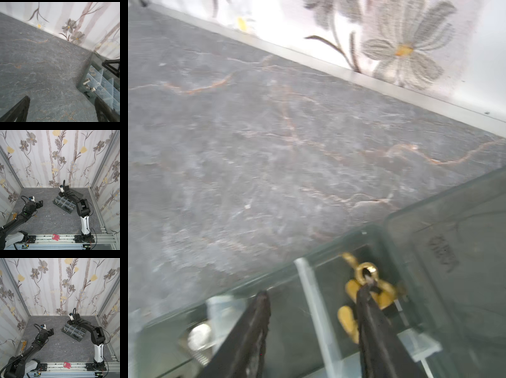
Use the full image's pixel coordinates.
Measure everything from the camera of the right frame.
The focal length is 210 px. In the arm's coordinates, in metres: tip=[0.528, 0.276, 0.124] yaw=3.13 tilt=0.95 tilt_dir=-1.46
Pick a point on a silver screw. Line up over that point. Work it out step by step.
Silver screw: at (199, 337)
Spot straight below the gripper: (326, 304)
Offset right in the picture: about -0.084 m
Offset up in the picture: about -0.020 m
Picture right, in the arm's axes = (cos(yaw), sin(yaw)) = (cos(3.13), sin(3.13)) = (-1.000, 0.012)
Picture up, in the arm's axes = (-sin(yaw), cos(yaw)) = (-0.012, -1.000)
Move = offset right * picture right + offset up * picture up = -0.084 * (-1.000, 0.012) + (-0.020) * (-0.012, -1.000) = (0.084, 0.019) m
New position = tip + move = (0.528, 0.276) + (0.084, 0.019) = (0.612, 0.295) m
Length of the move = sqrt(0.084^2 + 0.019^2) = 0.086 m
Lined up already (within 0.02 m)? 0.086 >= 0.02, so no
